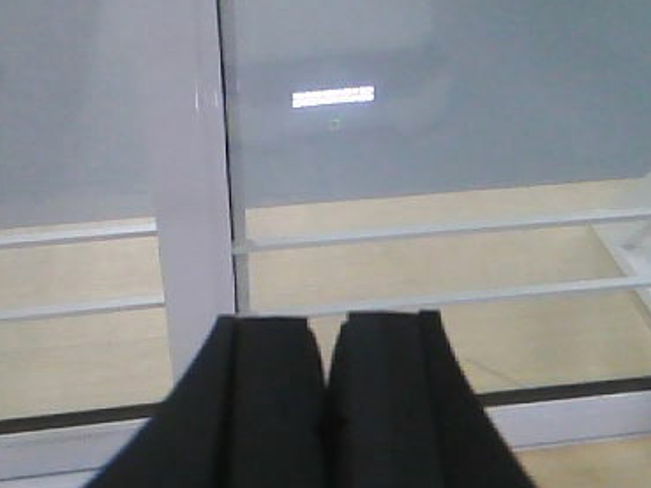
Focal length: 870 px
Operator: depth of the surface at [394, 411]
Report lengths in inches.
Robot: 3.8in
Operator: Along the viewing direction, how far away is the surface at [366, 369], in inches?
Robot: 4.1in
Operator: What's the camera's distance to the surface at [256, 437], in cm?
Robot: 9.5cm
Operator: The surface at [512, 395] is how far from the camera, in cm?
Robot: 114.4cm
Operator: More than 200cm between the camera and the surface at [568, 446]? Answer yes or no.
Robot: no
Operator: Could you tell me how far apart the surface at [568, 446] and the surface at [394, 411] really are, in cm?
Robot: 114.6cm
